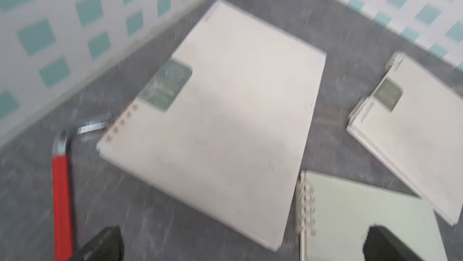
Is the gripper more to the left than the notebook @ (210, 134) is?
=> no
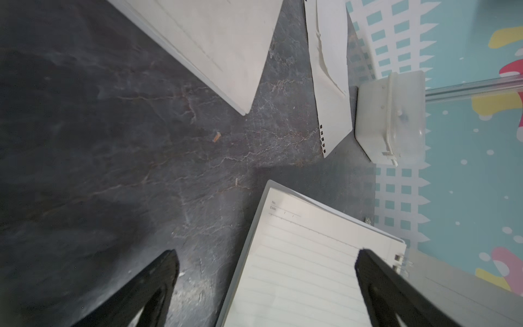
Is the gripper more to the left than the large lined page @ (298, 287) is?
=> yes
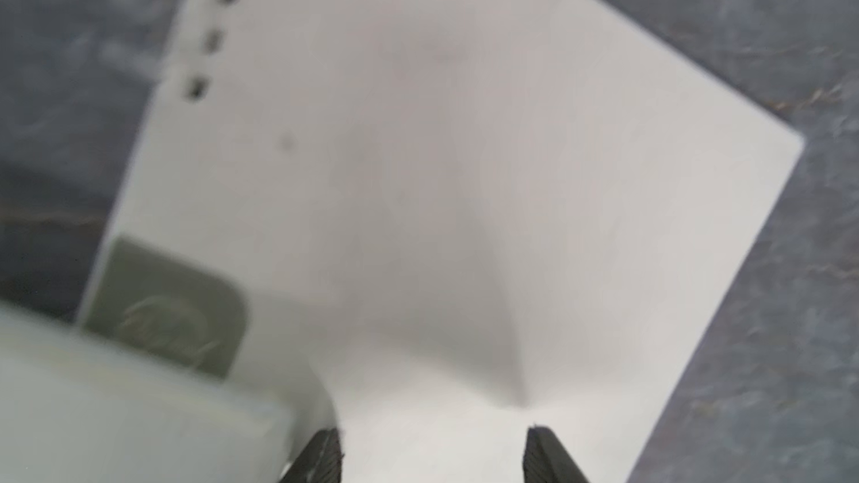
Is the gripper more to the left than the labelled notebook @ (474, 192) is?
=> yes
